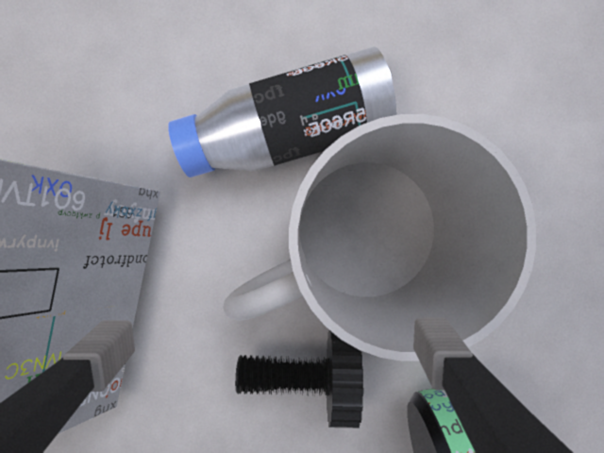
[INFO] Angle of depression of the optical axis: 89 degrees
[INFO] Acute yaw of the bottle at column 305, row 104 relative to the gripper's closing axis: 16 degrees
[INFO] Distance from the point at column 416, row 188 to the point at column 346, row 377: 10.9 cm
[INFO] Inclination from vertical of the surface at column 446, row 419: 22 degrees
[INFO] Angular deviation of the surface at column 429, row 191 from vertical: 0 degrees
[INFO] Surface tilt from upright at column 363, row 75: 79 degrees
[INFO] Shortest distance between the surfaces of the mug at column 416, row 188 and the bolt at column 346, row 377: 1.1 cm
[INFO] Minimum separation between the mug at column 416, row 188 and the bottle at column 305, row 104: 0.6 cm
